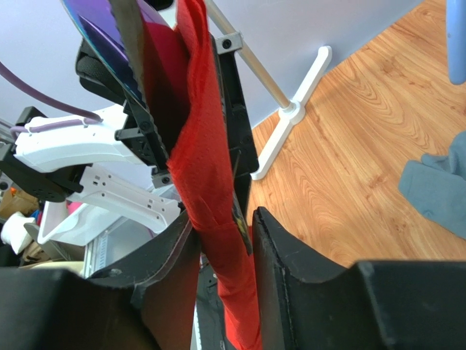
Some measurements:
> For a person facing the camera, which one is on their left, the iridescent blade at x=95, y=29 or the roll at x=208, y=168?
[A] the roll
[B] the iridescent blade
[A]
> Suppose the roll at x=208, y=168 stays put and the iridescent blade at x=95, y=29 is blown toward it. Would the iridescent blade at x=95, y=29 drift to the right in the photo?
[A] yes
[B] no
[A]
